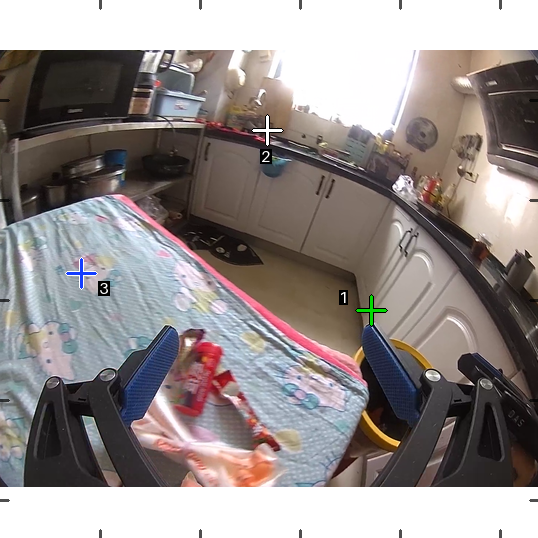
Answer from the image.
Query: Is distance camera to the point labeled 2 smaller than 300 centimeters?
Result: yes
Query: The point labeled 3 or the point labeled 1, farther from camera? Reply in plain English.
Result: Of the point labeled 3 and the point labeled 1, the more distant from the viewpoint is the point labeled 1.
